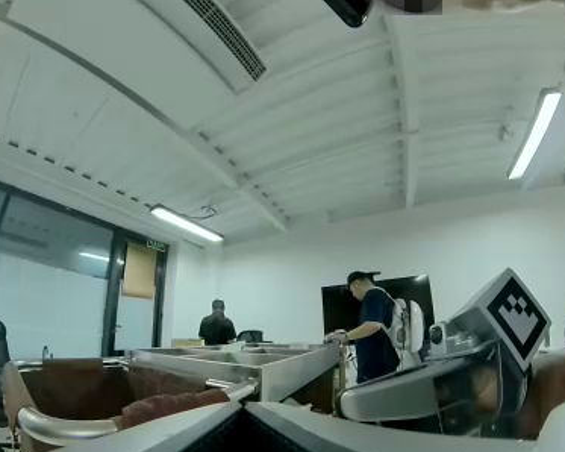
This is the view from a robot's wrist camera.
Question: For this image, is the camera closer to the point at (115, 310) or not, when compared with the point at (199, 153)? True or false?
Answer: false

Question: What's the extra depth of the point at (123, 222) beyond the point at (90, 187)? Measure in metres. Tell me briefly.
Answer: By about 0.64 m.

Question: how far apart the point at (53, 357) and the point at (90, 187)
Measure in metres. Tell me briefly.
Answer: I get 2.25 m.

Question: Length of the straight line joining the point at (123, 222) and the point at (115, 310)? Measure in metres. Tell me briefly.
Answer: Estimated: 1.37 m.

